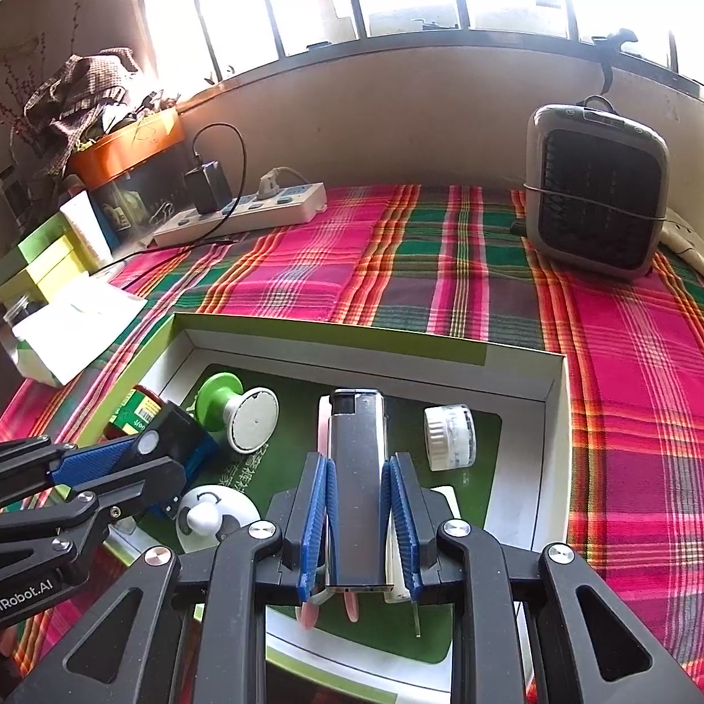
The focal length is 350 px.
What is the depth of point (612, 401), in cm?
15.2
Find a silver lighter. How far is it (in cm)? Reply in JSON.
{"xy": [358, 488], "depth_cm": 11.6}
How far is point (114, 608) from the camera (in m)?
0.046
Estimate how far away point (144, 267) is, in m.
0.397
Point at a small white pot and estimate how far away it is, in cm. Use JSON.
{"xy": [449, 438], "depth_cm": 13.0}
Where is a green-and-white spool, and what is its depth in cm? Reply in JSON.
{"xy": [236, 410], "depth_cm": 15.0}
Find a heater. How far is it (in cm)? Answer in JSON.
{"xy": [595, 191], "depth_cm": 17.7}
